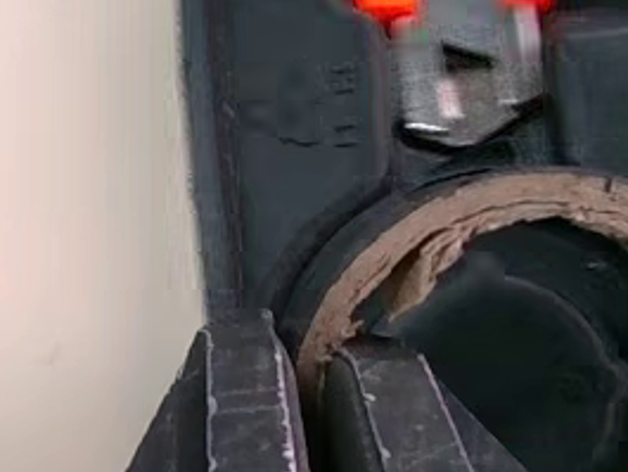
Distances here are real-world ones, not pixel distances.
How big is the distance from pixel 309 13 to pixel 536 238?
0.133 feet

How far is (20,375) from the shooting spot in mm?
138

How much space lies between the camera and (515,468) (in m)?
0.073

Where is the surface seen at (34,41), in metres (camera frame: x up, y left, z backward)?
(0.032, 0.047, -0.156)

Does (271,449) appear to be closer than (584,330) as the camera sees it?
Yes

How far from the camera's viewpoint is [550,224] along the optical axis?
107 millimetres

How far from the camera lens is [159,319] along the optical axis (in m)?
0.139

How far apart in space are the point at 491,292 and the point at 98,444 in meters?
0.061

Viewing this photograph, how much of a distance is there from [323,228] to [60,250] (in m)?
0.055

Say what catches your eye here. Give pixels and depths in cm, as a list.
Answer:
- small dark tape roll [596, 361]: 11.2 cm

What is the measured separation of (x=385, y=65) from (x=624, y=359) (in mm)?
45

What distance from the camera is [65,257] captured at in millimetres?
143

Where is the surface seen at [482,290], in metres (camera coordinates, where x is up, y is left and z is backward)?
(-0.006, -0.019, -0.112)

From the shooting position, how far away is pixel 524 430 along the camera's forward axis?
0.108m

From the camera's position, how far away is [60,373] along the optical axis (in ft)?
0.451

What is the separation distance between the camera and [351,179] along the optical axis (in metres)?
0.114

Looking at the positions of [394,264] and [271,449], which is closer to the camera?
[271,449]

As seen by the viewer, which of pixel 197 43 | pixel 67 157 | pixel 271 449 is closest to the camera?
pixel 271 449
